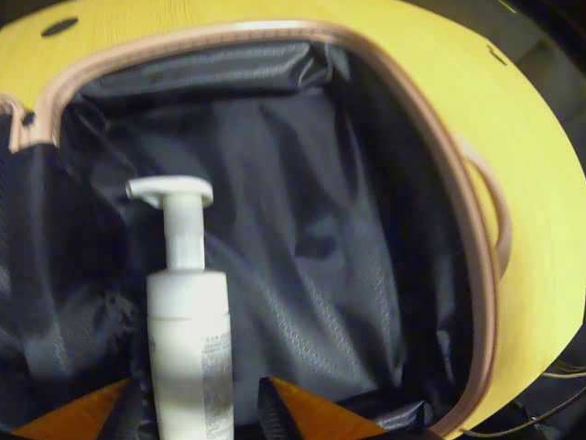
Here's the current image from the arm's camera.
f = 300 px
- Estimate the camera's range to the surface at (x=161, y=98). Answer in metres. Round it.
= 0.18
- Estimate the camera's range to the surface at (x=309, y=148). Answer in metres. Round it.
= 0.21
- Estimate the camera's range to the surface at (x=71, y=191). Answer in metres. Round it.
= 0.13
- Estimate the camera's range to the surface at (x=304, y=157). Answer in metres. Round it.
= 0.21
